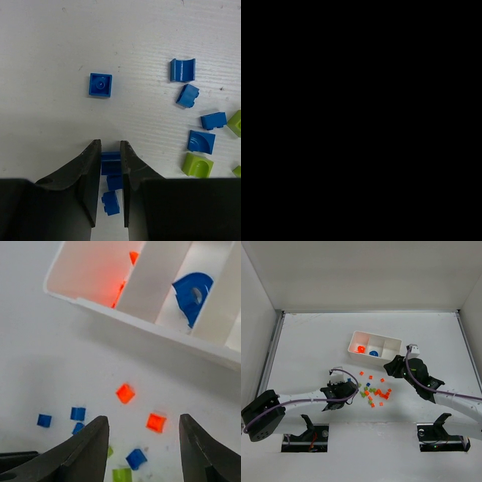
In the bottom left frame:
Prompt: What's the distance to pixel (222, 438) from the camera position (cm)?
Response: ~24.6 centimetres

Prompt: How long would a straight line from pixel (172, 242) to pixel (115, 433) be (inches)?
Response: ~8.3 inches

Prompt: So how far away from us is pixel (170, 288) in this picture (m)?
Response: ~0.319 metres

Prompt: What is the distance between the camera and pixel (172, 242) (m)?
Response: ~0.297 metres

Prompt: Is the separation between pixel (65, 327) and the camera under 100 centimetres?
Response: yes

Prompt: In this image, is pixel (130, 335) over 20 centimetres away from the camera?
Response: yes

